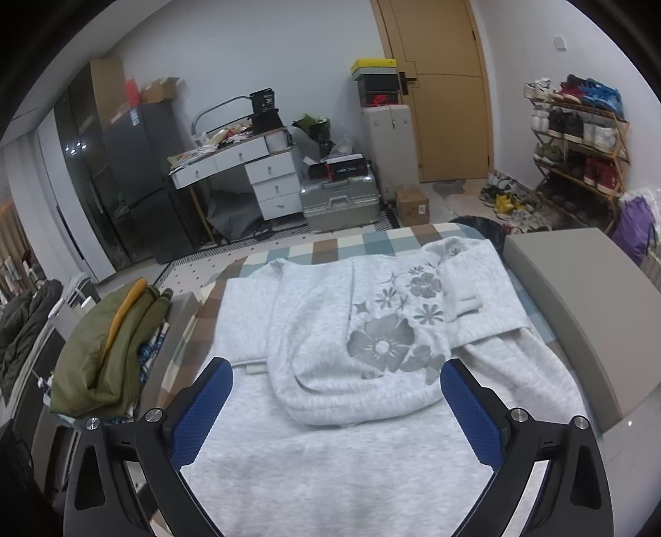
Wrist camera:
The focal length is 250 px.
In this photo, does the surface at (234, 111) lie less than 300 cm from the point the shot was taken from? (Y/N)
Y.
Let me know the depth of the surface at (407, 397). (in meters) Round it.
0.26
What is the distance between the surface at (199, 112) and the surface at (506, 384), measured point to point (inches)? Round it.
101
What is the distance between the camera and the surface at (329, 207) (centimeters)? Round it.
156
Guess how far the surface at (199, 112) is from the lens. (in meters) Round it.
1.60
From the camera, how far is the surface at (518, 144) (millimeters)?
1490
